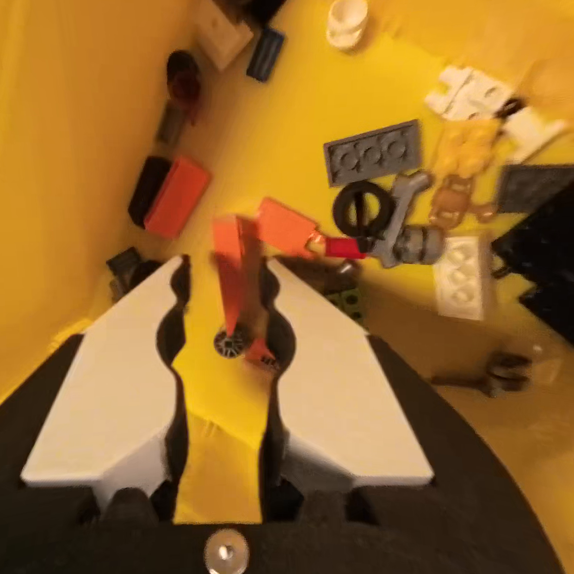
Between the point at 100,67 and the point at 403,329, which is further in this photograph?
the point at 403,329

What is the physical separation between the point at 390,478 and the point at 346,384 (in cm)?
2.2

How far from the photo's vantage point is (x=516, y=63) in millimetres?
120

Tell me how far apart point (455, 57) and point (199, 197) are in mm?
100

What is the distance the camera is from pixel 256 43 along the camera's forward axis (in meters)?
0.137

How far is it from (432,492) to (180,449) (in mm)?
46

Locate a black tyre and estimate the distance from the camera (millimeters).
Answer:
(361, 209), 147 millimeters

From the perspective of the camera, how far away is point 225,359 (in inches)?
7.12

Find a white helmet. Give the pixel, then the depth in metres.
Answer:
(346,21), 0.129 metres

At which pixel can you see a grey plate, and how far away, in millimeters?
[373, 151], 143 millimeters

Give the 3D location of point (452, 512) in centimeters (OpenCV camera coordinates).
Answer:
(2.5, 3.6, 6.2)

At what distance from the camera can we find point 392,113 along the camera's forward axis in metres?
0.143

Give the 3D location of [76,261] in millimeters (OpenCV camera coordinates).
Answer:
(-87, -10, 141)

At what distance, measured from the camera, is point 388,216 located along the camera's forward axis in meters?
0.144

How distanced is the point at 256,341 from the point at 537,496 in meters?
0.150

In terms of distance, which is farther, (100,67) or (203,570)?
(100,67)

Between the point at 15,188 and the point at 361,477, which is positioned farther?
the point at 15,188

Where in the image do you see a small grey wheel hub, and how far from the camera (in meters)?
[229,343], 0.172 meters

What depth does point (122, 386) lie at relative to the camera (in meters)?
0.075

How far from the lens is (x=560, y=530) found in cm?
19.7

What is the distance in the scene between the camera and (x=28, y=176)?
0.316 ft

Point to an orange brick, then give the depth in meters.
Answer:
(178, 194), 0.149 meters
